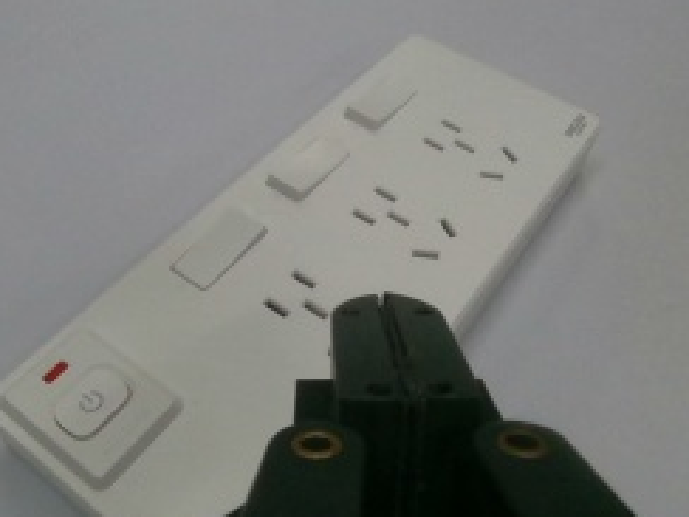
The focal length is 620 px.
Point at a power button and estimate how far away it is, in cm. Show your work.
Pixel: (97, 394)
Edges: (64, 428), (118, 374)
Size in the image = √((118 - 64)² + (428 - 374)²) = 76 px
Actual size ≈ 1.8 cm
Distance from the camera = focal length · actual size / size in the image = 620 · 1.8 / 76 = 14.7 cm
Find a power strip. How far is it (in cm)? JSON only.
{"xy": [396, 199], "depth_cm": 20.1}
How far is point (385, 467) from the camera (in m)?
0.08
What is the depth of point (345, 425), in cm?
8.1
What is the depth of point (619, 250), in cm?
22.7
